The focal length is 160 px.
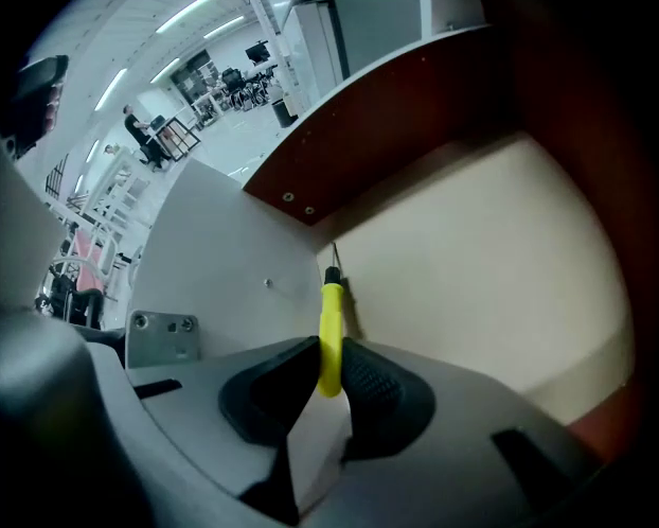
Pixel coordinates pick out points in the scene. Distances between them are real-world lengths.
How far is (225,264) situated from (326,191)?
120mm

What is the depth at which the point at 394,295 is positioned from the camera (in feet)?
0.405

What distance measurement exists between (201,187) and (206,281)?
8.0 centimetres

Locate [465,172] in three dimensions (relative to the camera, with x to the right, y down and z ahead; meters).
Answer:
(0.118, -0.079, 0.103)

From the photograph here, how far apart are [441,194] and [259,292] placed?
17.0cm

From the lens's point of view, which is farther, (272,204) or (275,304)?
(272,204)

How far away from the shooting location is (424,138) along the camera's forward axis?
113mm

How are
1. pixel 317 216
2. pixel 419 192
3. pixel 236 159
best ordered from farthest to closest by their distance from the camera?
1. pixel 236 159
2. pixel 317 216
3. pixel 419 192

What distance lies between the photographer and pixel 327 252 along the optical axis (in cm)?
17.6

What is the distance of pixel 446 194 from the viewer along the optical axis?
11.2 centimetres

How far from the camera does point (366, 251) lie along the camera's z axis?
148mm

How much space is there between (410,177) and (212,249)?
0.592 feet

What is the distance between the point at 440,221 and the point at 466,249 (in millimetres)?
31

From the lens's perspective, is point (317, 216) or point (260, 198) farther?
point (317, 216)

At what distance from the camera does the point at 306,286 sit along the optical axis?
155 mm

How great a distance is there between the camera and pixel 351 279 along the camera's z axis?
0.151 m

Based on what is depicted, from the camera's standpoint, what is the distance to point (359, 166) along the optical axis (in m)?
0.141

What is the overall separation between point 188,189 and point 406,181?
0.625 feet

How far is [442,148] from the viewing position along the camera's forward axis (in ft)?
0.383

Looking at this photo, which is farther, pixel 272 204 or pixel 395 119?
pixel 272 204

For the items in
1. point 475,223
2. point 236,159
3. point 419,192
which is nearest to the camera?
point 475,223

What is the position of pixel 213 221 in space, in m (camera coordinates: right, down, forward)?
(-0.089, -0.033, 0.105)

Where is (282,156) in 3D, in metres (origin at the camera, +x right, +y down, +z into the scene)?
(-0.042, -0.095, 0.123)
